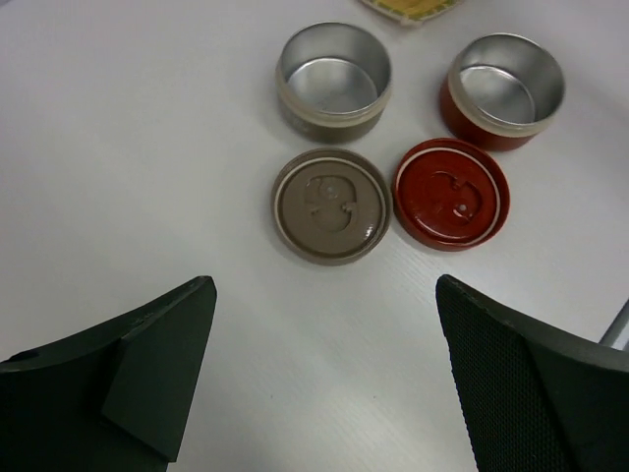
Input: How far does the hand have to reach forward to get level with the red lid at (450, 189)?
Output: I'd say 20.7 cm.
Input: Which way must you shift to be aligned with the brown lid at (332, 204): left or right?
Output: That's right.
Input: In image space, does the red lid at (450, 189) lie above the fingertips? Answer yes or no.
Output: Yes.
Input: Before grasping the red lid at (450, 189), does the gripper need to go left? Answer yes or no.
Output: No.
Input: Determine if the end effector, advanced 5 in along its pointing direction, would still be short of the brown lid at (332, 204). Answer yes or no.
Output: Yes.
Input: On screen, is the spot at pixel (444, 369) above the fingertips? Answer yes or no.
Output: No.
